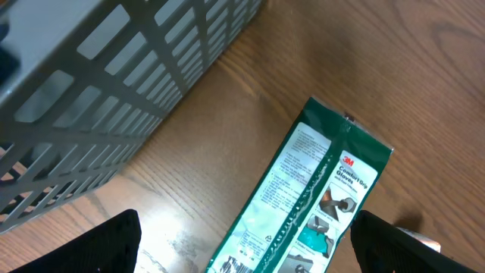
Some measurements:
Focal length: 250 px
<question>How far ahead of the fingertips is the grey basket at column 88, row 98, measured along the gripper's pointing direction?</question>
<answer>0.051 m</answer>
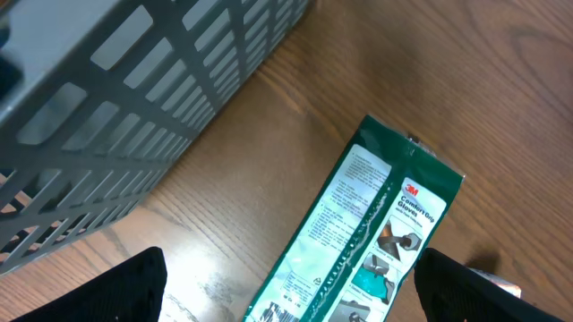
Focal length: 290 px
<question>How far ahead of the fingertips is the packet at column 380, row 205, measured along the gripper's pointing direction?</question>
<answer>0.202 m</answer>
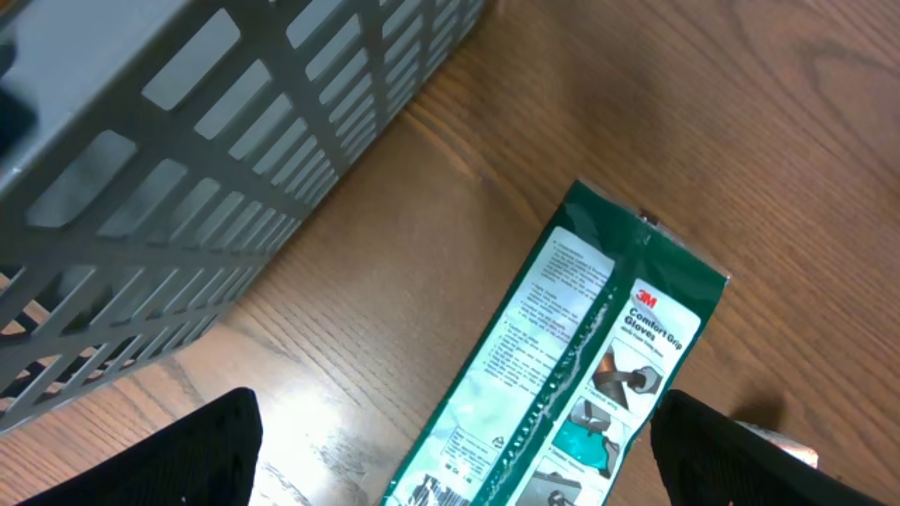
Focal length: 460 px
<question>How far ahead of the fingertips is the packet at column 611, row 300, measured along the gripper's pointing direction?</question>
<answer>0.212 m</answer>
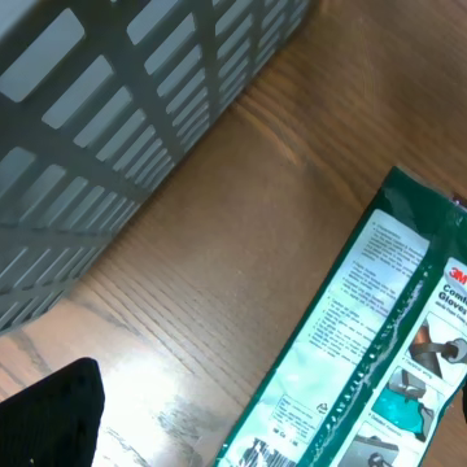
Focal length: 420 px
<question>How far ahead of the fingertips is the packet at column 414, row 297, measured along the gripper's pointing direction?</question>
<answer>0.202 m</answer>
